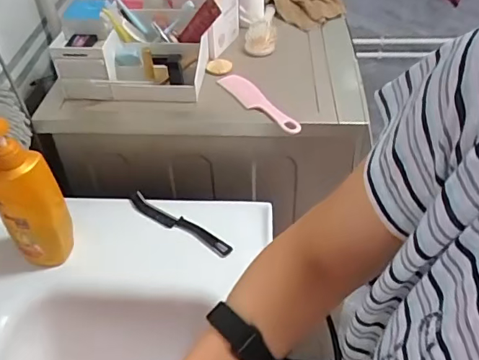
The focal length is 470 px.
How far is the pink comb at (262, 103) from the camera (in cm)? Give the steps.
Edges: (225, 75), (294, 134)
Physical size ≈ 16.2 cm
Size in pixels = √((294 − 225)² + (134 − 75)²) = 91 px
Depth = focal length × physical size / size in pixels = 470 × 16.2 / 91 = 83.7 cm
